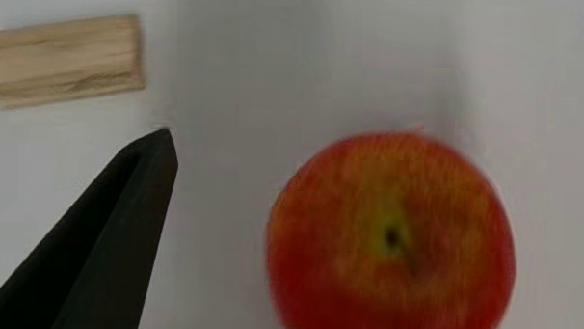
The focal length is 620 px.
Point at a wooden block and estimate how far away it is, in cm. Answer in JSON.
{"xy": [64, 59], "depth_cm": 25.7}
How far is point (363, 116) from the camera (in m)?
0.269
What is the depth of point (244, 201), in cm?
25.4
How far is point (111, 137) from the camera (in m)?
0.262
